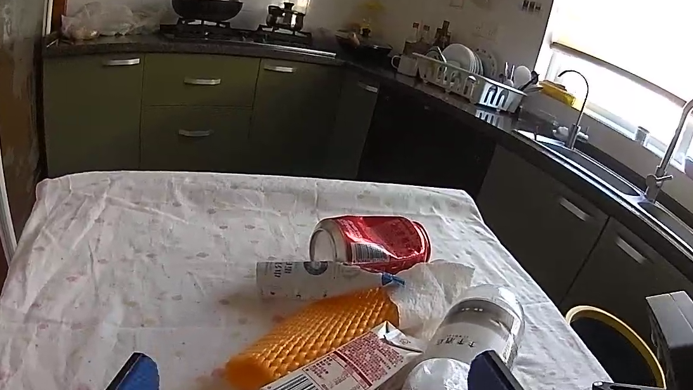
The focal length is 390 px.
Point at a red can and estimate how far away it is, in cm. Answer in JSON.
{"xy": [373, 242], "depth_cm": 35.0}
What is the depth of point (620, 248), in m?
0.699
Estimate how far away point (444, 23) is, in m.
1.574
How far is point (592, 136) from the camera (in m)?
1.148
